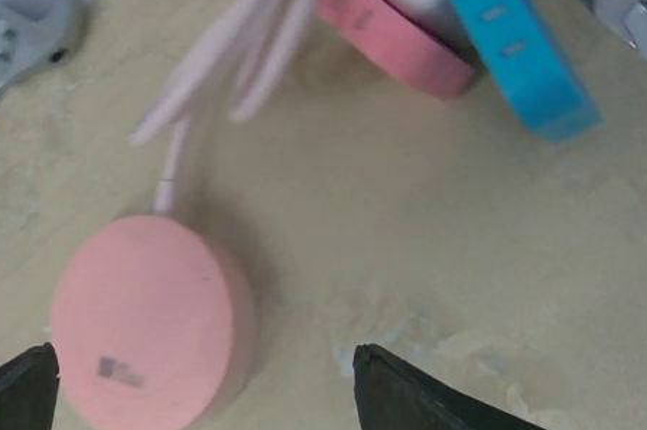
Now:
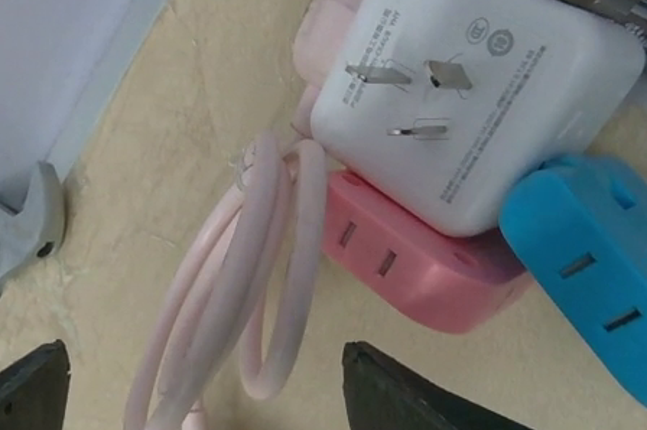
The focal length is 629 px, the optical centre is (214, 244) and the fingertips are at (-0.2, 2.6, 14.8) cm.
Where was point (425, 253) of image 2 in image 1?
[393, 20]
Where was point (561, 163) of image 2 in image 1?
out of view
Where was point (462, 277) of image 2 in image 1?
[419, 41]
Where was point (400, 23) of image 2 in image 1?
out of view
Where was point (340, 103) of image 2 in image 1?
out of view
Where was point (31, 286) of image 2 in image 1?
[33, 92]
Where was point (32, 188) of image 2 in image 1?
[58, 0]
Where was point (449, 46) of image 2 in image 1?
out of view
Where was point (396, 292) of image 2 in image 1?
[369, 39]
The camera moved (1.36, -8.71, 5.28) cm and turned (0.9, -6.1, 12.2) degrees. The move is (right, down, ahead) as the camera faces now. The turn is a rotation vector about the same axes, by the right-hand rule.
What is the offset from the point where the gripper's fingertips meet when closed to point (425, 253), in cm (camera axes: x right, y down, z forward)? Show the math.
Match in image 1: (393, 20)
Lens distortion: small
With the camera's turn undone = (393, 20) rotated by (-0.9, 6.1, -12.2) degrees = (413, -17)
Parallax in y = -17 - 253 = -270 px
Pixels from centre = -17 - 244 = -261 px
Depth = (focal length * move down - pixels from centre * move ahead) / parallax = (629 * (-8.71) - (-261) * 5.28) / (-270) = (-5478.59 - (-1378.08)) / (-270) = -4100.51 / (-270) = 15.2 cm
Right of the camera = (x - centre x) * depth / focal length = (425 - 214) * 15.2 / 629 = 5.1 cm
Down from the camera = (y - centre y) * depth / focal length = (253 - 244) * 15.2 / 629 = 0.2 cm
Offset = (right, down, depth) - fingertips = (5.1, 0.2, 15.2) - (-0.2, 2.6, 14.8) = (5.3, -2.4, 0.4) cm
Between the fingers? no
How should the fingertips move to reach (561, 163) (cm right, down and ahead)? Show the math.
Match in image 1: out of view, so can't triangulate
Depth ≈ 13.6 cm
Right of the camera = (x - centre x) * depth / focal length = (561 - 214) * 13.6 / 629 = 7.5 cm
Down from the camera = (y - centre y) * depth / focal length = (163 - 244) * 13.6 / 629 = -1.8 cm
Offset = (right, down, depth) - fingertips = (7.5, -1.8, 13.6) - (-0.2, 2.6, 14.8) = (7.7, -4.4, -1.2) cm
Between the fingers? no
